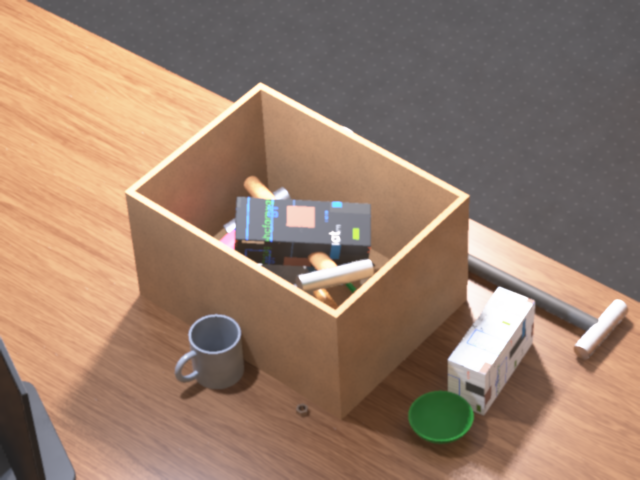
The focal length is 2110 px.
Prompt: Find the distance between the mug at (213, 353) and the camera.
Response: About 3.03 m.

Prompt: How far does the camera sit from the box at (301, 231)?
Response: About 3.03 m.

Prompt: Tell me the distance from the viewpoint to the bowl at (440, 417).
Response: About 3.03 m.

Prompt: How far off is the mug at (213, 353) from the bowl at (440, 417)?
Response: About 0.34 m.

